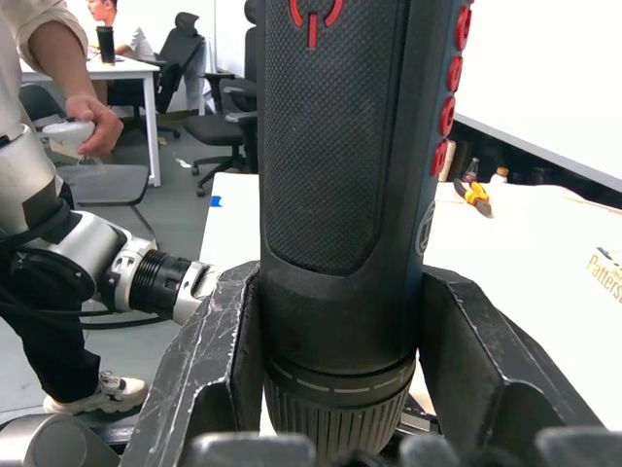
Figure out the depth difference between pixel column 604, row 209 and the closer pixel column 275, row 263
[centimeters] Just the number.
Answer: 57.8
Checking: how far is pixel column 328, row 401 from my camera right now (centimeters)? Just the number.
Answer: 8.2
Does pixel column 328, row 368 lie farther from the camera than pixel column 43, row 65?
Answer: No.
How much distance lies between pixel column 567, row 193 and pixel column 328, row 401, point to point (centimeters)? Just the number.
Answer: 91.4
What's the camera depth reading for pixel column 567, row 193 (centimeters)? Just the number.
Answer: 81.7
